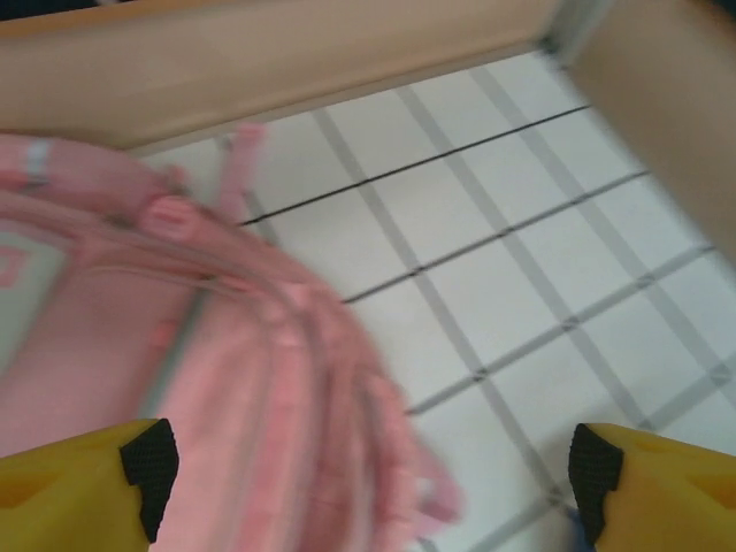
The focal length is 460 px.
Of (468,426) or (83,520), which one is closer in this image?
(83,520)

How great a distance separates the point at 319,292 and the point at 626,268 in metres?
0.310

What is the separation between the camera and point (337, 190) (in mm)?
415

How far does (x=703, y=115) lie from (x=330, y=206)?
1.372 feet

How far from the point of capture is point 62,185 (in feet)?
1.030

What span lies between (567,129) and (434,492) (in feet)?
1.322

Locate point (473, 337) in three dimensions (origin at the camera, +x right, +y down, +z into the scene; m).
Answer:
(0.088, 0.048, 0.374)

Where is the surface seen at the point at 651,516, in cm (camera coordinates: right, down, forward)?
(4.4, 3.7, 7.0)

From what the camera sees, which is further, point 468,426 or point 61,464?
point 468,426

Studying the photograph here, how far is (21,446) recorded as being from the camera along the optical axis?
227 millimetres

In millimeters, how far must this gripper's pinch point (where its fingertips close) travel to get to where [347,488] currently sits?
172

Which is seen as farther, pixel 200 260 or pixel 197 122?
pixel 197 122

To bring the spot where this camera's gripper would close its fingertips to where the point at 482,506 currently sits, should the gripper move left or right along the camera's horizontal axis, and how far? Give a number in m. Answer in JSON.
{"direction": "right", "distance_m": 0.081}

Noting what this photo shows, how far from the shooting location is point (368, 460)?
25.4cm

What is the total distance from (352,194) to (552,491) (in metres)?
0.289

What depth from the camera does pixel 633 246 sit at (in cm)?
44.3

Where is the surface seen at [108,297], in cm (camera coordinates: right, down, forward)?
(-15.3, 1.1, 27.0)

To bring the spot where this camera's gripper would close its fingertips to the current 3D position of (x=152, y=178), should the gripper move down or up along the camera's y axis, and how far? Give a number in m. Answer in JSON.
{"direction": "up", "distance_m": 0.106}

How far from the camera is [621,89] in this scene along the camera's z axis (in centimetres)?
54.9

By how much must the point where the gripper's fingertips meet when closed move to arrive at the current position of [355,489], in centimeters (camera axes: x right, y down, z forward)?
(-0.7, 8.1, 15.3)

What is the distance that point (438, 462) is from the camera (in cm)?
32.7

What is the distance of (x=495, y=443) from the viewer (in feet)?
1.116

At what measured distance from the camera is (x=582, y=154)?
0.486 meters

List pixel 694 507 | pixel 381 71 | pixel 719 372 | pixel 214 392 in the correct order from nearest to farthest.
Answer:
pixel 694 507 < pixel 214 392 < pixel 719 372 < pixel 381 71

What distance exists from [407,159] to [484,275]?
137 millimetres

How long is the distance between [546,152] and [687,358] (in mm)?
238

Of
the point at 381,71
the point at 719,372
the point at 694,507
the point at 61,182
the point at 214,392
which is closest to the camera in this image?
the point at 694,507
